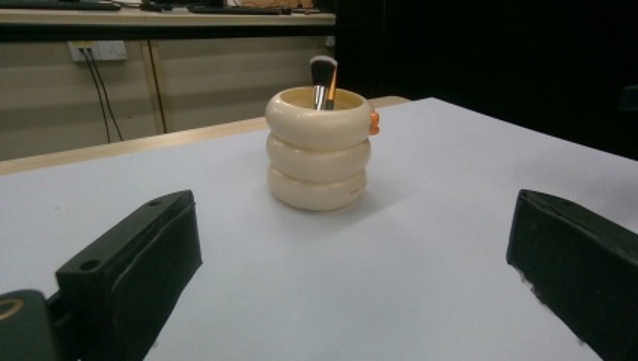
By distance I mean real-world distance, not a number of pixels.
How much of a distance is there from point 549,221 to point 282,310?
0.586 ft

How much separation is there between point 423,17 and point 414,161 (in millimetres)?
1091

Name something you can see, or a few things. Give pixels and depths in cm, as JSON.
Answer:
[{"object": "wall socket", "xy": [97, 50], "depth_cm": 117.2}, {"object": "thin orange handle", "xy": [333, 92], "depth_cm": 33.0}]

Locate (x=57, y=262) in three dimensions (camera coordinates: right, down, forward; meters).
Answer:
(-0.195, 0.061, 0.241)

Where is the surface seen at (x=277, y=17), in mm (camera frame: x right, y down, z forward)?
(-206, -808, 1607)

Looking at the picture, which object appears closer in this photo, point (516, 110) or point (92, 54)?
point (516, 110)

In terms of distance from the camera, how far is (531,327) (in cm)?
21.5

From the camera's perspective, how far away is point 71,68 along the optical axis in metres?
1.154

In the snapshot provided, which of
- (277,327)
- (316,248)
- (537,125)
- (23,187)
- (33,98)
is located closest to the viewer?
(277,327)

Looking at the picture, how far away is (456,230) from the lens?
11.87 inches

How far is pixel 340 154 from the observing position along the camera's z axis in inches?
11.20

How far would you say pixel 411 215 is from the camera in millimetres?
319

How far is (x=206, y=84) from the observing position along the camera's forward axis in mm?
1516

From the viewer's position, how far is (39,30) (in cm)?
83.2

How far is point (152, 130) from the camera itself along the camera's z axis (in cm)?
143.4

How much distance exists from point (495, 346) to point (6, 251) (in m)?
0.355

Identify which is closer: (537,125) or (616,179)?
(616,179)

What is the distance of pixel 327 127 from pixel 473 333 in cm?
18.0
